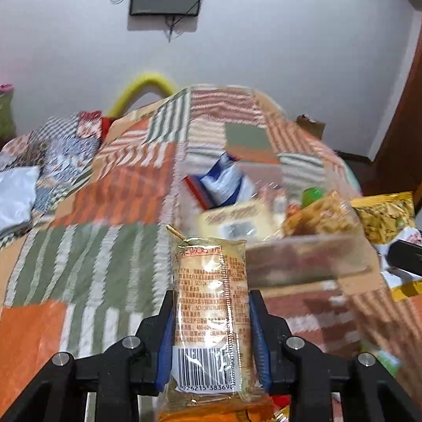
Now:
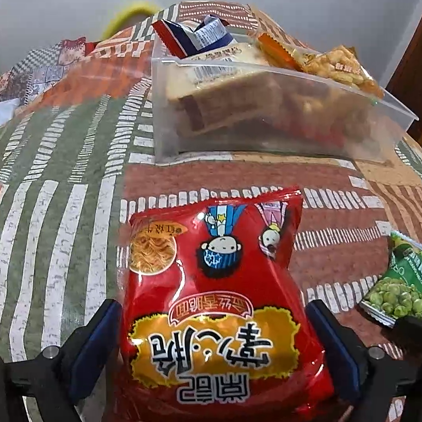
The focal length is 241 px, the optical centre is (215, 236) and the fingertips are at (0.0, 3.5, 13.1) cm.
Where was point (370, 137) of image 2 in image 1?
[352, 253]
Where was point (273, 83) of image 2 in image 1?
[278, 246]
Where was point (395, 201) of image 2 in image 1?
[366, 308]
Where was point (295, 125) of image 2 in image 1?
[293, 263]
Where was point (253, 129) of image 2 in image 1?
[263, 271]
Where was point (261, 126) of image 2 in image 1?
[268, 269]
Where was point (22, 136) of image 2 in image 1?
[70, 250]
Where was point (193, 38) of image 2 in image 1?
[217, 194]
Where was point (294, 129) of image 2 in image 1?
[292, 267]
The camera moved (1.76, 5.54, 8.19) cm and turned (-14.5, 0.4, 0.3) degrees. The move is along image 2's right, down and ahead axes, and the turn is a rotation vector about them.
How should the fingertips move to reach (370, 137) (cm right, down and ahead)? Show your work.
Match in image 1: (352, 253)
Lens distortion: too large to triangulate
Depth by eye ≈ 18.1 cm
Right of the camera ≈ 14.9 cm
Down from the camera ≈ -9.5 cm
Offset = (right, down, depth) − fingertips = (14.9, -9.5, 18.1) − (0.0, 3.5, 13.1) = (14.9, -13.0, 5.0) cm
Between the fingers? no
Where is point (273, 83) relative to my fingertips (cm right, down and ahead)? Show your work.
Match in image 1: (278, 246)
Lens distortion: too large to triangulate
Depth by eye ≈ 13.2 cm
Right of the camera ≈ 3.9 cm
Down from the camera ≈ -10.1 cm
Offset = (right, down, depth) − fingertips = (3.9, -10.1, 13.2) − (0.0, 3.5, 13.1) = (3.9, -13.6, 0.1) cm
Between the fingers? no
